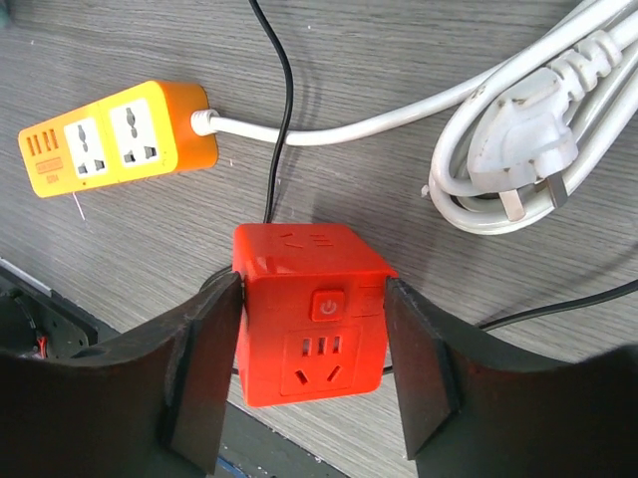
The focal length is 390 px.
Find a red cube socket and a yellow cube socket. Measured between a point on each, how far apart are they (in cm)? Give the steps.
Red cube socket: at (313, 338), depth: about 14.3 cm
Yellow cube socket: at (134, 134), depth: about 22.1 cm
Gap across the image: about 14.1 cm
Depth gap = 22.1 - 14.3 = 7.8 cm
Straight-line distance = sqrt(gap across the image^2 + depth gap^2) = sqrt(14.1^2 + 7.8^2) = 16.1 cm
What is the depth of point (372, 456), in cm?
23.4
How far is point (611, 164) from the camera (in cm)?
14.4
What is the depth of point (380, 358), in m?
0.15
